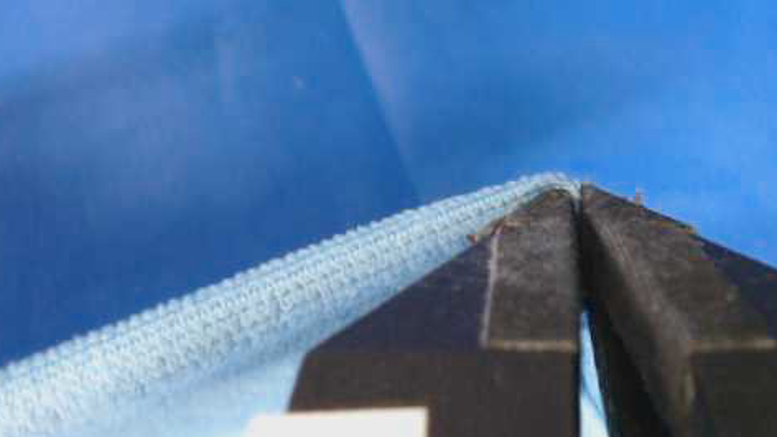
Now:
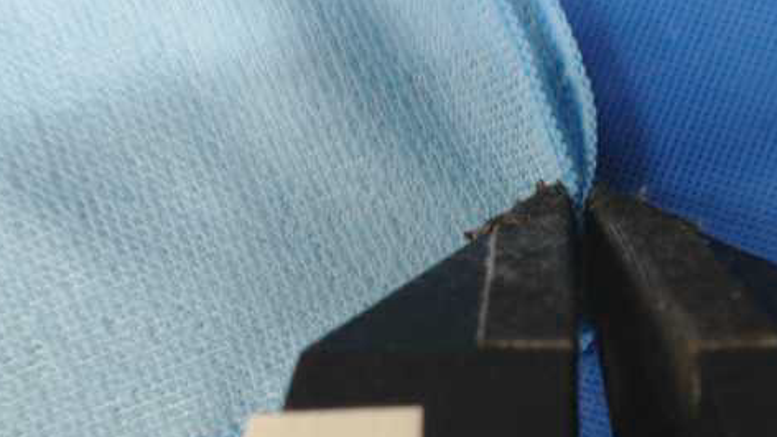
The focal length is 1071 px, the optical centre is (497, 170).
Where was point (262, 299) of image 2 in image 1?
out of view
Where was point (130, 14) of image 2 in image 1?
hidden
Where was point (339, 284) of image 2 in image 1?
out of view
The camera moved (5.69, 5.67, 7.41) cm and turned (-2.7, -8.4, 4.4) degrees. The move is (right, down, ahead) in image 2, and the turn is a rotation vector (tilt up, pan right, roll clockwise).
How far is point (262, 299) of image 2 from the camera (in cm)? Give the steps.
Same point in image 1: out of view, so can't triangulate
Depth by eye ≈ 16.4 cm
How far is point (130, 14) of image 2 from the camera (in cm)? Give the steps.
Same point in image 1: hidden, so can't triangulate
Depth by eye ≈ 17.0 cm
